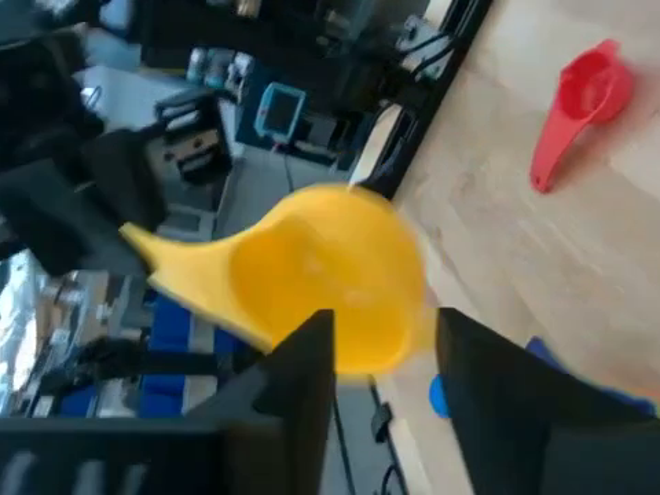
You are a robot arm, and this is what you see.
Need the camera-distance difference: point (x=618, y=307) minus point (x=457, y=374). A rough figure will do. 243 millimeters
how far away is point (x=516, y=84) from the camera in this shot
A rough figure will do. 488 millimeters
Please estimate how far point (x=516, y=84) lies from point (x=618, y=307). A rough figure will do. 276 millimeters
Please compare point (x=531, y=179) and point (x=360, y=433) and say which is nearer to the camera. point (x=531, y=179)
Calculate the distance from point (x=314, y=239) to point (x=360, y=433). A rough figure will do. 581 millimeters
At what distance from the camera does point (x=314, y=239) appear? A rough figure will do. 157 millimeters
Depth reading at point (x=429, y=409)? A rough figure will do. 521 millimeters
